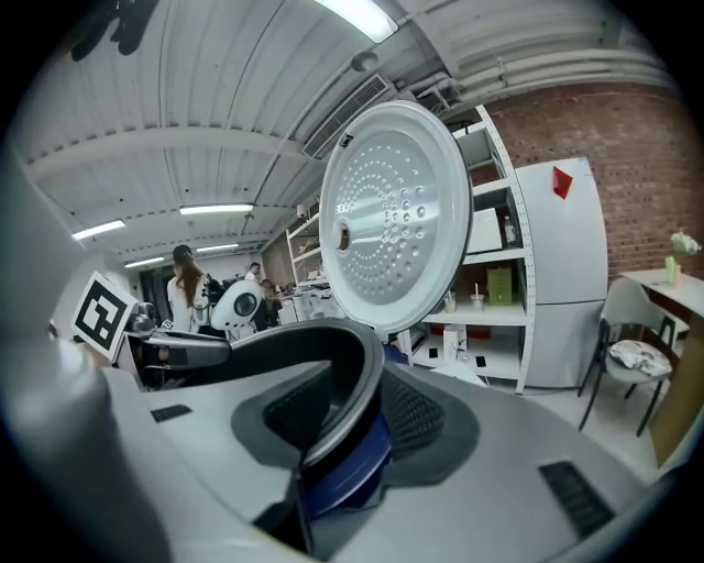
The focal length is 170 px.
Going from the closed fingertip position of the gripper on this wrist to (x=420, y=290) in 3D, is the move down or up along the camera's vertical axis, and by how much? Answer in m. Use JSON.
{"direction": "up", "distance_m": 0.046}

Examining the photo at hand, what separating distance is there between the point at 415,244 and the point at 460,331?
1.39 m

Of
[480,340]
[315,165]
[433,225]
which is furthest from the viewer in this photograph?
[315,165]

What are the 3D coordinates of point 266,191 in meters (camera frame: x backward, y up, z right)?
(-2.699, 1.726, -1.707)

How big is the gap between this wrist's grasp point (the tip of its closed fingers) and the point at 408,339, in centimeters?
145.2

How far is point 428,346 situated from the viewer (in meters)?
1.47

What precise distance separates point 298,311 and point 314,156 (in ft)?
9.01

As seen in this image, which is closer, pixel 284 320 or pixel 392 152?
pixel 392 152

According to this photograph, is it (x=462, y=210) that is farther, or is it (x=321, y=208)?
(x=321, y=208)

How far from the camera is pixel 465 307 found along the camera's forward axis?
1.17 meters

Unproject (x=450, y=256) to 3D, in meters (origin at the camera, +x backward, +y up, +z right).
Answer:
(-0.107, 0.018, 0.066)

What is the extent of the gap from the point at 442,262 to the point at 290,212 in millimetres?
4460

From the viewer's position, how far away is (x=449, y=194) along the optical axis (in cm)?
10.2

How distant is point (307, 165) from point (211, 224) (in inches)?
112.81

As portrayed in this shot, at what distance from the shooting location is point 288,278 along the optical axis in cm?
454.5

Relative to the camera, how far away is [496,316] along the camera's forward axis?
0.90m

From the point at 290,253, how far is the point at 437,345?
2559 mm

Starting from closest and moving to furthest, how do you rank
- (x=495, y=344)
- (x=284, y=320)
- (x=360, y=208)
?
(x=360, y=208) → (x=495, y=344) → (x=284, y=320)

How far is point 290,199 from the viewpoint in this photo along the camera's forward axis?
129.54 inches

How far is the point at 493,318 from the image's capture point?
89.8 centimetres

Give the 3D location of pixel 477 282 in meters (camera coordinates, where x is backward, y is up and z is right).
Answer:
(-1.383, 0.005, 1.159)

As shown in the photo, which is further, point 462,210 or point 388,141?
point 388,141

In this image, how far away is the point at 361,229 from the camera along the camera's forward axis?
219mm

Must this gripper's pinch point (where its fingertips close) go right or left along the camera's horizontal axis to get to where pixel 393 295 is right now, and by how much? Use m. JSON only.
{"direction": "right", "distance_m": 0.047}

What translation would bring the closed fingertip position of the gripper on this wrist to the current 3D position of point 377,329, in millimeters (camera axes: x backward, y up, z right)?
(-74, 1, 31)

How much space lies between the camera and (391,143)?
144 millimetres

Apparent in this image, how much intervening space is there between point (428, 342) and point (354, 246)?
164.1 cm
